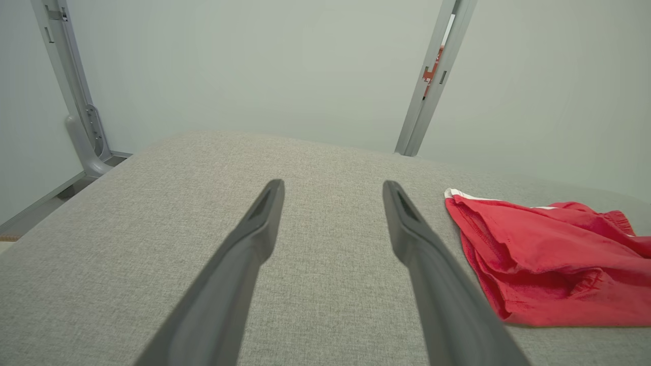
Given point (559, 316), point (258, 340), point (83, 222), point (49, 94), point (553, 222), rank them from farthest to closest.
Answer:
point (49, 94), point (553, 222), point (83, 222), point (559, 316), point (258, 340)

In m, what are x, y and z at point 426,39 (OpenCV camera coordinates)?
(0.259, -0.345, 0.627)

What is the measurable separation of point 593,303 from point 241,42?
2.616ft

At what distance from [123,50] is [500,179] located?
98.2 centimetres

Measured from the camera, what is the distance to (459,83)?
2.217 ft

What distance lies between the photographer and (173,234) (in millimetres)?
240

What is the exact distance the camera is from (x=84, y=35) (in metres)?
0.657

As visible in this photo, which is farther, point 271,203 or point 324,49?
point 324,49

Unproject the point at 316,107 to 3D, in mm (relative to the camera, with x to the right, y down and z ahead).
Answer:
(-25, -200, 733)

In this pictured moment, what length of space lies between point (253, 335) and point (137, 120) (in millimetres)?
872

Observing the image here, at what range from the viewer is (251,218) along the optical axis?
85mm

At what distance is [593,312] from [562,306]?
0.033 m

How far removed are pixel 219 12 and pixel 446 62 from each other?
1.968 feet

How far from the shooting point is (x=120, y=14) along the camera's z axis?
2.058ft

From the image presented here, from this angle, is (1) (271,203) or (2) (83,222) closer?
(1) (271,203)

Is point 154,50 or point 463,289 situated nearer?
point 463,289

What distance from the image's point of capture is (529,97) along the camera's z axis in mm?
682

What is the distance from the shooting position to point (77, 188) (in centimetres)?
71.4

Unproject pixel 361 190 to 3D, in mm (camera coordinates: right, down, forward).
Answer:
(49, 21, 337)

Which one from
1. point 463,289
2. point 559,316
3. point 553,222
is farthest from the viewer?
point 553,222

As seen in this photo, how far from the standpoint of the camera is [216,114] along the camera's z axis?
0.761 m

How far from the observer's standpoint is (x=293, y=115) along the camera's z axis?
0.750 meters

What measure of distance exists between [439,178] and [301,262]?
28.1 centimetres
